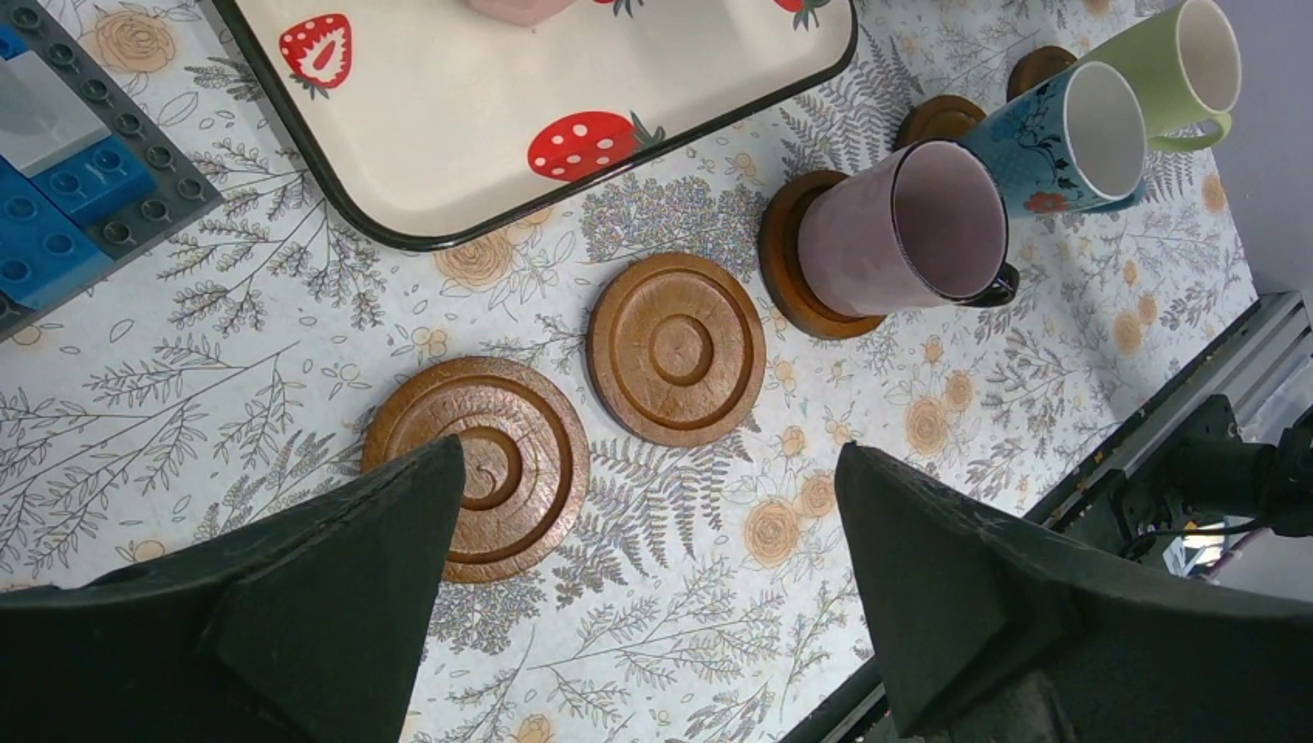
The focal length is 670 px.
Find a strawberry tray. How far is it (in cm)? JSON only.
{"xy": [462, 116], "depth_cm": 33.6}
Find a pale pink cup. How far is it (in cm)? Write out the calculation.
Pixel: (932, 236)
Edges: (799, 236), (1007, 219)
Apparent size = √((1007 - 799)² + (236 - 219)²) = 209 px
Actual size ≈ 11.5 cm
Distance = focal length · actual size / apparent size = 670 · 11.5 / 209 = 36.9 cm
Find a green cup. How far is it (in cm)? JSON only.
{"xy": [1174, 54], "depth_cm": 43.8}
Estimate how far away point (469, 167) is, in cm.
33.6
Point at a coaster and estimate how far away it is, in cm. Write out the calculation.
Pixel: (485, 401)
Edges: (420, 374), (550, 549)
Apparent size = √((550 - 420)² + (549 - 374)²) = 218 px
Actual size ≈ 10.7 cm
Distance = focal length · actual size / apparent size = 670 · 10.7 / 218 = 32.9 cm
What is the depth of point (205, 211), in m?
0.283
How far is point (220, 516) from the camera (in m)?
0.284
